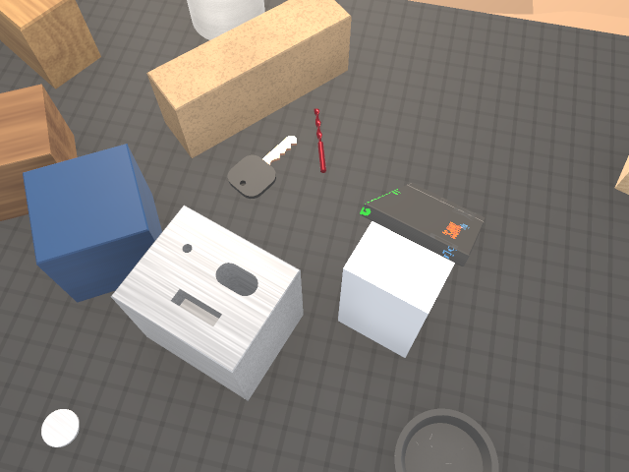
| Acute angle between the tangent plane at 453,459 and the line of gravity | 90 degrees |
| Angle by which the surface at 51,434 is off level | 0 degrees |
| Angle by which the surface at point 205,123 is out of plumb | 0 degrees |
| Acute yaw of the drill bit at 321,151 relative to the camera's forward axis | 4 degrees |
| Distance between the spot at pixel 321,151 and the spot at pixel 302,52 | 6.5 cm |
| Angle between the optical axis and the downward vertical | 26 degrees |
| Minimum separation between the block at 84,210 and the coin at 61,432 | 6.2 cm |
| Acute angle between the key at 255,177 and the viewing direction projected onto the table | 43 degrees |
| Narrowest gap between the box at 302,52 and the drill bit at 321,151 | 1.5 cm |
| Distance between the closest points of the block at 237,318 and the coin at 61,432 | 5.5 cm |
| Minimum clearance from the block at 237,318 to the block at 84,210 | 1.1 cm |
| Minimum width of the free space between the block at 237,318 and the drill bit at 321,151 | 8.9 cm |
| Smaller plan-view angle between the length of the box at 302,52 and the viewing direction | 55 degrees |
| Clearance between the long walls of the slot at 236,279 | 1.2 cm |
